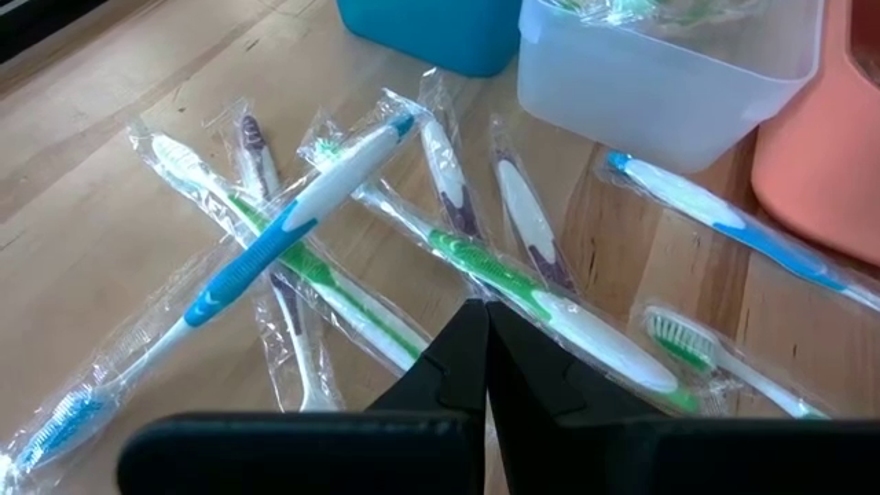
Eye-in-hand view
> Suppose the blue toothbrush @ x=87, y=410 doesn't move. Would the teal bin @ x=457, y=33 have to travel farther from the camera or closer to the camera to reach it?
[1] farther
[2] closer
2
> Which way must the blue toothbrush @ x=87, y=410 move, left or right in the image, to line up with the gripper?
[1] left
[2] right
2
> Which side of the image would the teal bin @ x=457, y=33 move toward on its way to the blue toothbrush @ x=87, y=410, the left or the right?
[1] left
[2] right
1
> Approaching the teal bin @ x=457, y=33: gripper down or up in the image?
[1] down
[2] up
2
